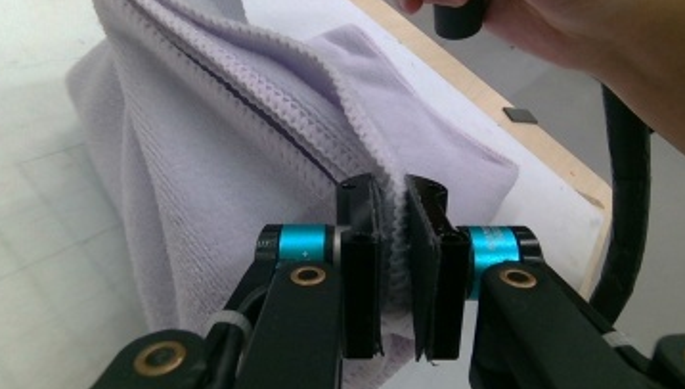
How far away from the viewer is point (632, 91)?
0.194m

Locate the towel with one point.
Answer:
(230, 142)

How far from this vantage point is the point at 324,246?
81 millimetres

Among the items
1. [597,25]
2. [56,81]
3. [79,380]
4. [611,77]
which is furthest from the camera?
[56,81]

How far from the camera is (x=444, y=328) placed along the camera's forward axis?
0.080 meters

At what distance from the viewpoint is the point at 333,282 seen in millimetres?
68

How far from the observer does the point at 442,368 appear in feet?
0.652

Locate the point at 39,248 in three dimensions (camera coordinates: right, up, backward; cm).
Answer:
(-11.8, -2.1, -16.2)

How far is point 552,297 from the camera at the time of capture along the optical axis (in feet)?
0.215

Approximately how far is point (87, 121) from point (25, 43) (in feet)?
0.267

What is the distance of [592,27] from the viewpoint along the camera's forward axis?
17.3 centimetres

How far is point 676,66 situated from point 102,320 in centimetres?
25.6

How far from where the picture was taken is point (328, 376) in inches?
1.99

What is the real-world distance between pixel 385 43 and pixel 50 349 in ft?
1.145

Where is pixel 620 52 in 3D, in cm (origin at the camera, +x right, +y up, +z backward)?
(12.4, 6.3, -18.1)

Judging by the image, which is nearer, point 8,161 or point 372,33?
point 8,161

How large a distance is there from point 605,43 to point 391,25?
29.0 centimetres

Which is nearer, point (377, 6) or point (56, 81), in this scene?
point (56, 81)
